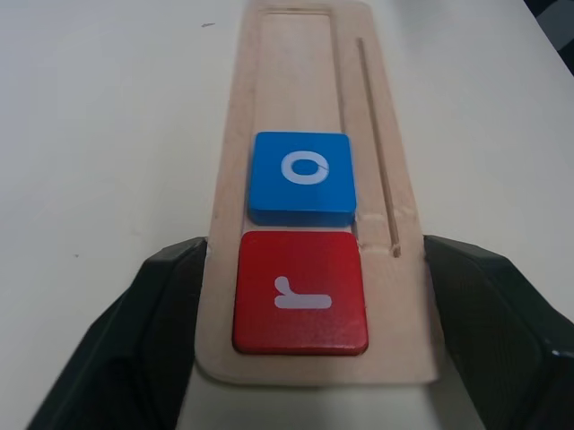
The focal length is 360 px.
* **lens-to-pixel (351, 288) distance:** 0.09m.
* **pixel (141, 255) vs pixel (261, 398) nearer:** Pixel (261, 398).
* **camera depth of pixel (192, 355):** 0.08m.
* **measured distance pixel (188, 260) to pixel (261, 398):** 0.04m.
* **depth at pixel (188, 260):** 0.08m.
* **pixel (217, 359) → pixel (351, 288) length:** 0.04m.
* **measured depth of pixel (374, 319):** 0.09m.
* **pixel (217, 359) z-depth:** 0.08m.
